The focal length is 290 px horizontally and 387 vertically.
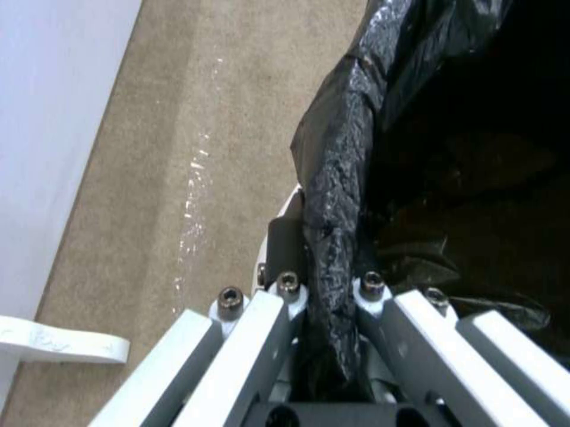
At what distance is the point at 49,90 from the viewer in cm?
42.1

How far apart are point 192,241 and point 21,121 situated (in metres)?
0.27

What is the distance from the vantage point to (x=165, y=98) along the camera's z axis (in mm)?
644

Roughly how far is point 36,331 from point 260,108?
19.81 inches

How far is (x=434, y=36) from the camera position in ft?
0.46

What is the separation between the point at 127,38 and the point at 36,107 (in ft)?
1.11

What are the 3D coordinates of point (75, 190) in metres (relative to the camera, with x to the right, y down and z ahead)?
(-0.364, -0.030, 0.503)

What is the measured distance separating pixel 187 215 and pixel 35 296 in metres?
0.24

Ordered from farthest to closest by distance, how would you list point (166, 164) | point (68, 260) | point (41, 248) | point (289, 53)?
point (289, 53) > point (166, 164) > point (68, 260) > point (41, 248)

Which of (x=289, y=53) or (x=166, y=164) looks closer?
(x=166, y=164)

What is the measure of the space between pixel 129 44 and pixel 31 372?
54.1cm

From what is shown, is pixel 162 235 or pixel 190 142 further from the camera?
pixel 190 142

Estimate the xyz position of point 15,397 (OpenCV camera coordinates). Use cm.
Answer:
(-37.4, 19.2, 40.2)

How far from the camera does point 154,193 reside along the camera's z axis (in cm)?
55.2

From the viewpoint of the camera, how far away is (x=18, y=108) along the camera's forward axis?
36.7 cm

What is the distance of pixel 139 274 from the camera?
49.2 cm

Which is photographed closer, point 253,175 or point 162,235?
point 162,235

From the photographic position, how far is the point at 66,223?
1.618 feet

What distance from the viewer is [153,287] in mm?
489

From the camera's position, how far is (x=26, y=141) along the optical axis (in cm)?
38.3

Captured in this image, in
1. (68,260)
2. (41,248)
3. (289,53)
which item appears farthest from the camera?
(289,53)

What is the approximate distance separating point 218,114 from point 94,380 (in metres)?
0.44

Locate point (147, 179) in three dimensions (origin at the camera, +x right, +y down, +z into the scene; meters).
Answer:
(-0.265, -0.049, 0.561)
